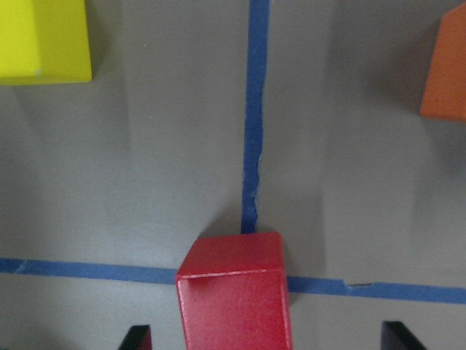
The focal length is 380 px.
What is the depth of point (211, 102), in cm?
19.6
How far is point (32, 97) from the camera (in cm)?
20.4
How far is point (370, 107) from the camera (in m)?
0.190
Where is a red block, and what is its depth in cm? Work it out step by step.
Location: (231, 278)
Opposite edges: (181, 307), (287, 297)
Size in the image = sqrt((287 - 181)**2 + (307 - 297)**2) = 106 px
True size ~ 4.8 cm
Distance = focal length * true size / size in the image = 380 * 4.8 / 106 = 17.2 cm
